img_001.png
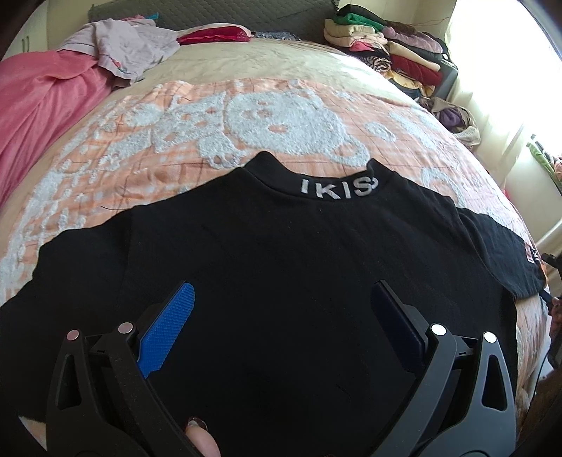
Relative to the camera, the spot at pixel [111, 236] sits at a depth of 13.3 cm.
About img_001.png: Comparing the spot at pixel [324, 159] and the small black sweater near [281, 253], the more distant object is the spot at pixel [324, 159].
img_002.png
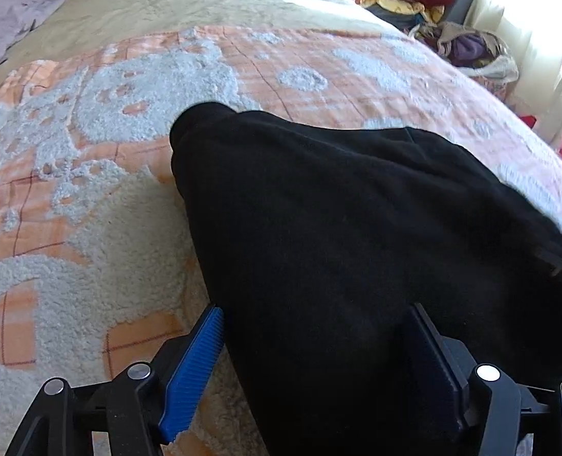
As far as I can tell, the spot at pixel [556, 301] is 11.2 cm from the camera.
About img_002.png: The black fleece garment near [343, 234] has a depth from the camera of 13.4 cm.
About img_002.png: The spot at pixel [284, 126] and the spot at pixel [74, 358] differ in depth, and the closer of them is the spot at pixel [74, 358].
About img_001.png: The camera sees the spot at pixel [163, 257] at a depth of 13.2 cm.
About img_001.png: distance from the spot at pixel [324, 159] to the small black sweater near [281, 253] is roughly 14.7 cm
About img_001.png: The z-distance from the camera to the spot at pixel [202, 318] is 11.5 cm.
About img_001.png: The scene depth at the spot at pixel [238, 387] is 9.5 cm.
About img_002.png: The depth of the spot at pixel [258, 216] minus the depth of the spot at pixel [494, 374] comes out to 7.4 cm.
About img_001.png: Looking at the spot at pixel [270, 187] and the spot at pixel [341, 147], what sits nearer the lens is the spot at pixel [270, 187].
